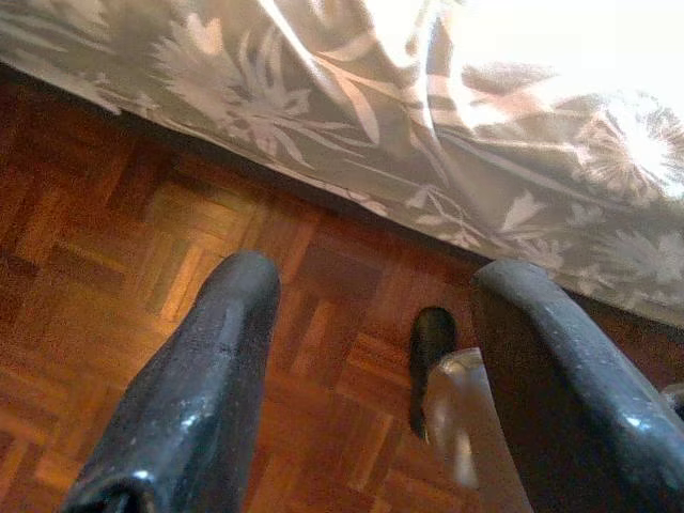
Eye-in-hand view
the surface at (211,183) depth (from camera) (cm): 70.1
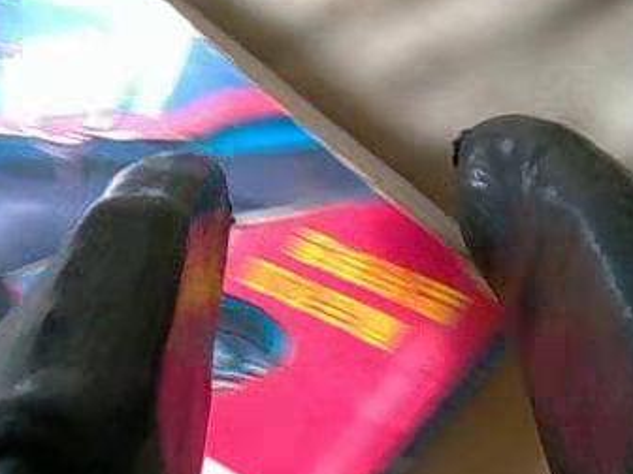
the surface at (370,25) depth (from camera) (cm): 12.4
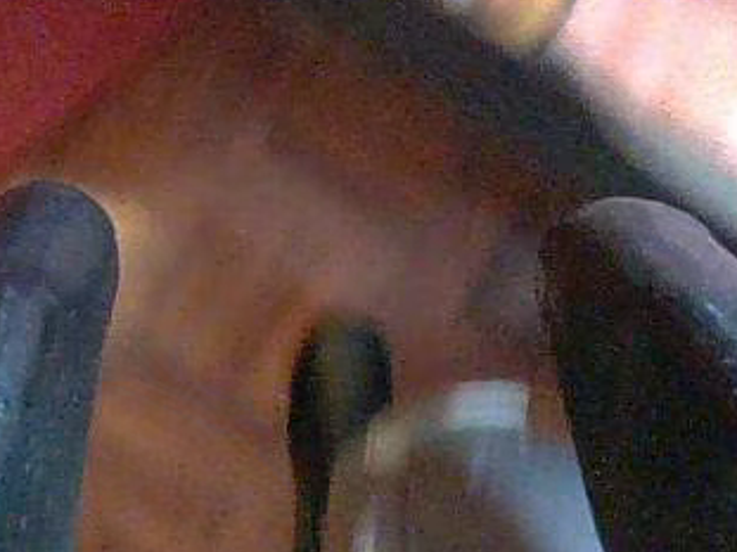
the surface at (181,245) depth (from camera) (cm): 65.7
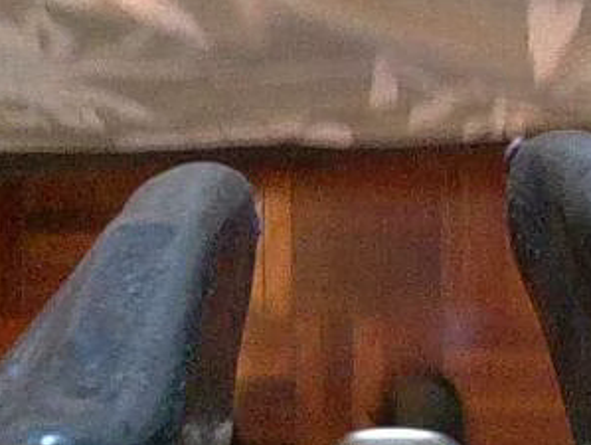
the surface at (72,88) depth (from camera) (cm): 44.6
